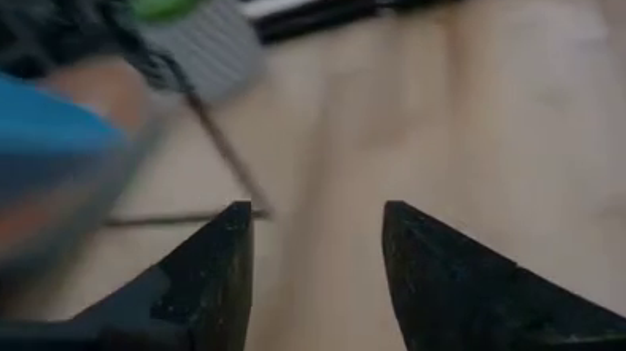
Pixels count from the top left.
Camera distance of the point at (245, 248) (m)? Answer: 0.093 m
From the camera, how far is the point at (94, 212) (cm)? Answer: 27.2 cm
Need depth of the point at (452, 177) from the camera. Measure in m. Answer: 0.417 m
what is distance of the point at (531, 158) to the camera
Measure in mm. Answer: 401 mm
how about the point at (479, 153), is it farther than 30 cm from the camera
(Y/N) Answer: Y
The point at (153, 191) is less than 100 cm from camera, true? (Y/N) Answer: Y
